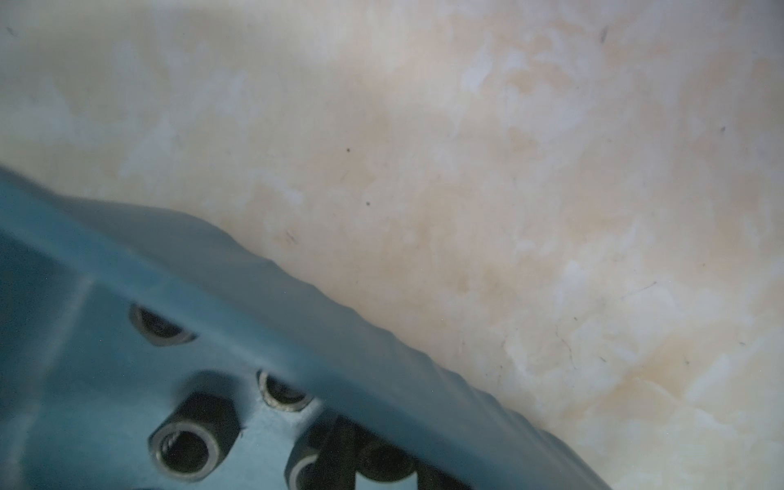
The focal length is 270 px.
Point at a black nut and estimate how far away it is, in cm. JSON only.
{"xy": [194, 437], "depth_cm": 10.4}
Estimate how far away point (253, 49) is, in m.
0.090
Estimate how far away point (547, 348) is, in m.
0.115
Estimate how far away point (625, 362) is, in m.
0.119
